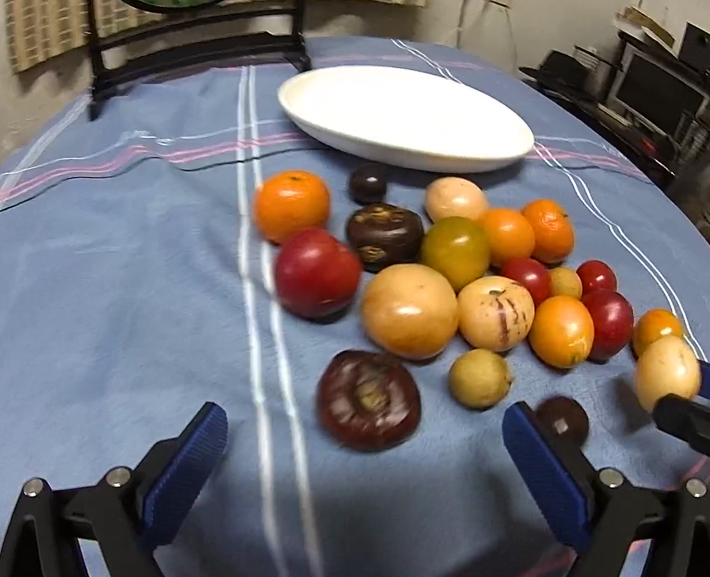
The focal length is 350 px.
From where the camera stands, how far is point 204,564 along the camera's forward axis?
0.089 meters

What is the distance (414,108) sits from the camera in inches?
14.50

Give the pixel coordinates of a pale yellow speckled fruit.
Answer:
(667, 371)

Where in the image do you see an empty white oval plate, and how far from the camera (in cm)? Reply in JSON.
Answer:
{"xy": [404, 110], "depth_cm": 35.8}

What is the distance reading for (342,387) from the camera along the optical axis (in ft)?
0.425

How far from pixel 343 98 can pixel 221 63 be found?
31.2 centimetres

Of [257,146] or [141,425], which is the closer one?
[141,425]

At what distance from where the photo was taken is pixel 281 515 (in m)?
0.107

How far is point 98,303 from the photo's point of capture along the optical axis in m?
0.164

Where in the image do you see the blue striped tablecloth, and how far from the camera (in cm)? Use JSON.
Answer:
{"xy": [80, 298], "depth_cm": 16.4}

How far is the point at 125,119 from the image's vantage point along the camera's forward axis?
339 millimetres

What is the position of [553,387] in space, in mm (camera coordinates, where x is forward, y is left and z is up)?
(153, -102, -50)

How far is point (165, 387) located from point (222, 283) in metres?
0.063

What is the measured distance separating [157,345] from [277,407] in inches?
2.78

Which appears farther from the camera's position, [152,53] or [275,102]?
[152,53]

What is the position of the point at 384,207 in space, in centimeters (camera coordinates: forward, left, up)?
(20.4, -1.7, 4.8)

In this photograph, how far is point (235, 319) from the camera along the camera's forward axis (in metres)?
0.167

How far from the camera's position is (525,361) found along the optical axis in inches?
6.38

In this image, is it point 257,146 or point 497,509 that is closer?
point 497,509

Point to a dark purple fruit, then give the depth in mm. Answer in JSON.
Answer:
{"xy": [368, 400], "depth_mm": 127}

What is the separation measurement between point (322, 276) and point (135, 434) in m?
0.111
